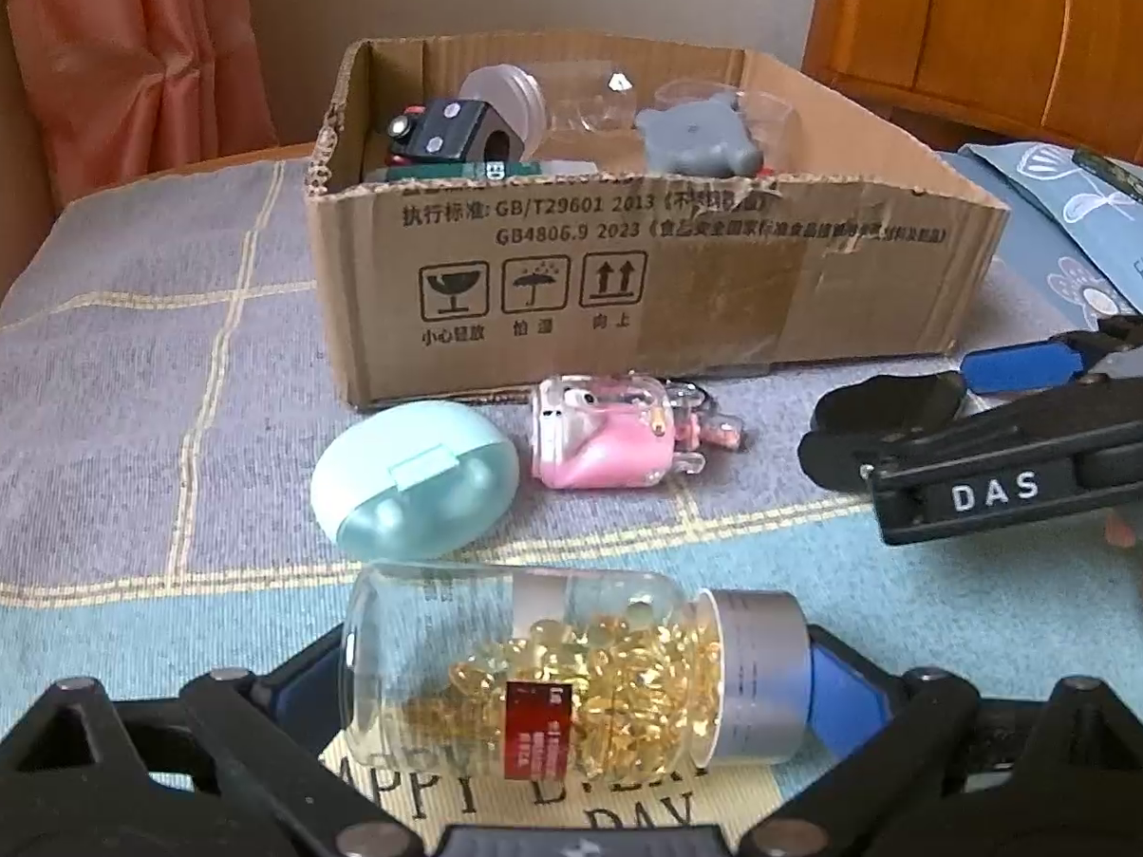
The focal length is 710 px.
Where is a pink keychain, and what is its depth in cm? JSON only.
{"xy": [597, 430], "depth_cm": 20.3}
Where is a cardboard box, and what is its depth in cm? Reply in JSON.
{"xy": [449, 288], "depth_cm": 19.9}
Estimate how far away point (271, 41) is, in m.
0.736
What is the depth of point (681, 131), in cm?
21.2
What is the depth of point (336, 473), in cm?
18.7
